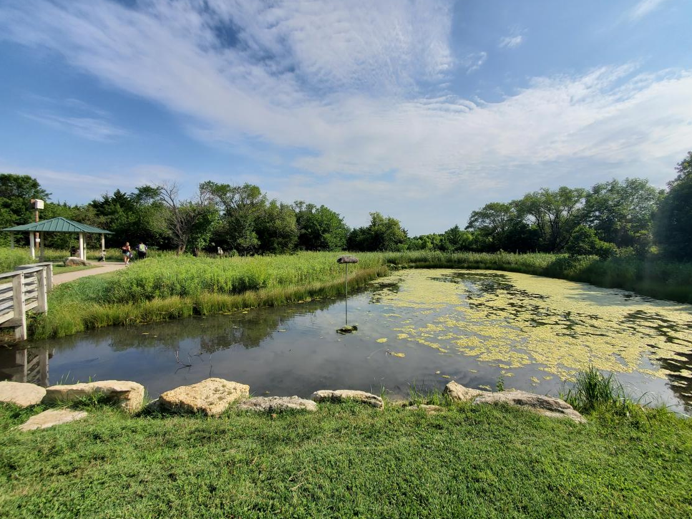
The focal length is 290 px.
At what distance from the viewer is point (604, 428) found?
287cm

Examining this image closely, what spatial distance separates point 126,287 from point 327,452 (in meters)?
8.65

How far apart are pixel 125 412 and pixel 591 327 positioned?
31.7ft

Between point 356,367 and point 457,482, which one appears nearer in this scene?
point 457,482

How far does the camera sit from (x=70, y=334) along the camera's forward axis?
6.94 m

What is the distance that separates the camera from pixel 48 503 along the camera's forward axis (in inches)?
71.9

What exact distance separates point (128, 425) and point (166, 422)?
0.32 m

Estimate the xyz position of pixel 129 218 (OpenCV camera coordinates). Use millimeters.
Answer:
(-17646, -3334, 24566)

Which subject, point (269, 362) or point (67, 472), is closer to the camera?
point (67, 472)

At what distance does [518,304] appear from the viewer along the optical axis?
33.4 feet

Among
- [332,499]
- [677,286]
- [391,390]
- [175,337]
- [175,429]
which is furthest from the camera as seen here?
[677,286]

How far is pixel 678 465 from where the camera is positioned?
2274mm

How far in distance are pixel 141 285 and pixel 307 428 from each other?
820cm

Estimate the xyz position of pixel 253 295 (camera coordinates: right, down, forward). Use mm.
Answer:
(-3110, 1220, 10100)

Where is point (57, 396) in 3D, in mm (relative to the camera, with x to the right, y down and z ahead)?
(-3308, 1573, 3498)

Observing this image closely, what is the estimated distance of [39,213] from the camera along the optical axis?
79.7 ft

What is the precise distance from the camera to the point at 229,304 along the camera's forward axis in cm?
953

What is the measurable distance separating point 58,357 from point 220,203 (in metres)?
22.5

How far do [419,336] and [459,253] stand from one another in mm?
19680

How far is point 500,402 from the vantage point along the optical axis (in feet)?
11.0

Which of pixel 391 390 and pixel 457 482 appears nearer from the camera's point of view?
pixel 457 482

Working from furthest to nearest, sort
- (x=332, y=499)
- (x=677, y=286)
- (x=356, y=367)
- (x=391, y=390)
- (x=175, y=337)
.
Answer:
(x=677, y=286), (x=175, y=337), (x=356, y=367), (x=391, y=390), (x=332, y=499)

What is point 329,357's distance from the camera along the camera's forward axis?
19.3 ft
